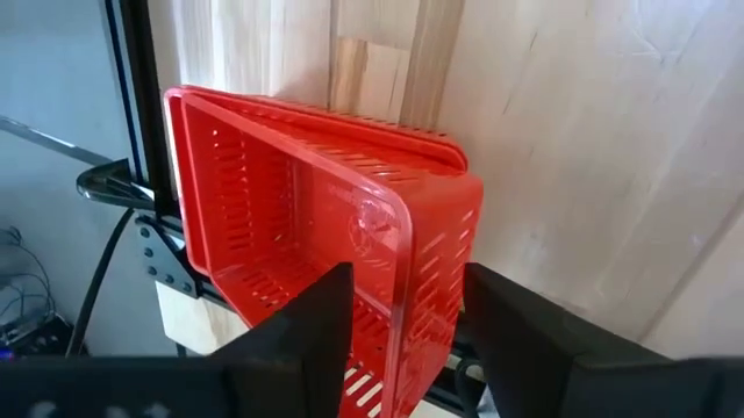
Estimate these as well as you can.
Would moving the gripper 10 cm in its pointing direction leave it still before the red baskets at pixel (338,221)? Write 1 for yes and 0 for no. 1
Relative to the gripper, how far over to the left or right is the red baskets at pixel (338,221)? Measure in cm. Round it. Left by 3 cm.
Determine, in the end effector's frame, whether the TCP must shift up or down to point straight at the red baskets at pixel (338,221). Down.
